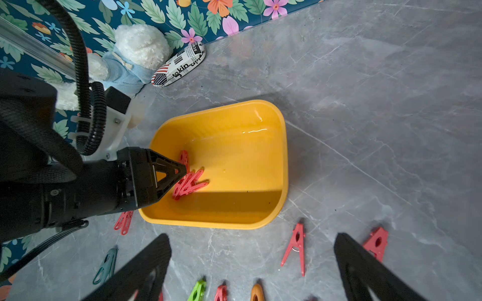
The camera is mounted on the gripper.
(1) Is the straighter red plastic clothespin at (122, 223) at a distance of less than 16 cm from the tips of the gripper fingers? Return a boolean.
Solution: false
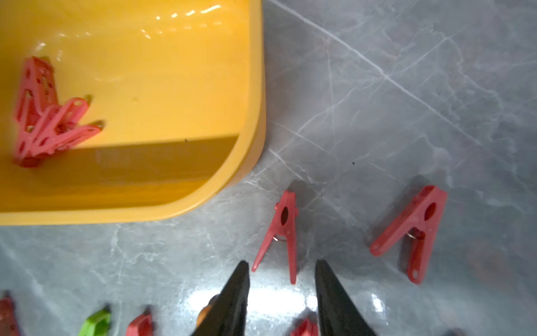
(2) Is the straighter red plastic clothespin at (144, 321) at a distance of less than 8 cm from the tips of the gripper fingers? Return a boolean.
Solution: false
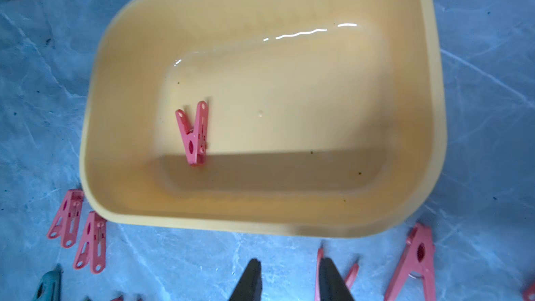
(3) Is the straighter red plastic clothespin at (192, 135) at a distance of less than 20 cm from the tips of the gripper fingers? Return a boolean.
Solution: true
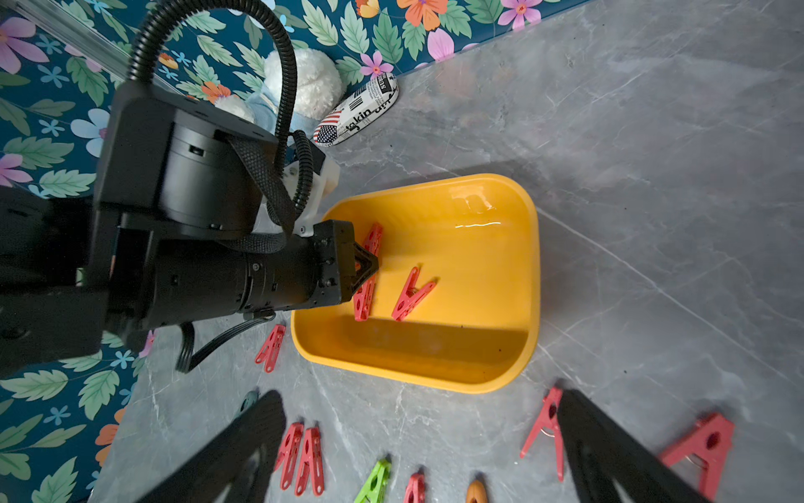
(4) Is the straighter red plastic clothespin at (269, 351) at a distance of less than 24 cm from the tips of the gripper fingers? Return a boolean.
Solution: false
